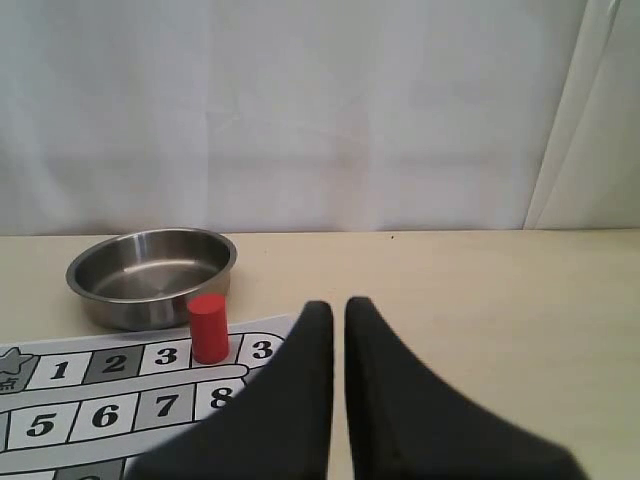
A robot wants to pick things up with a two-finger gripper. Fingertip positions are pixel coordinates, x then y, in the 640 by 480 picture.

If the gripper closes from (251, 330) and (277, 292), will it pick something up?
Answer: No

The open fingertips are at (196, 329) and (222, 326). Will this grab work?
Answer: No

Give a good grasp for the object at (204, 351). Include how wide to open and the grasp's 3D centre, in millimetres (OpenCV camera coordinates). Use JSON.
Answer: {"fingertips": [[178, 336], [239, 327]], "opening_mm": 55, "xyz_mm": [-102, 104, 461]}

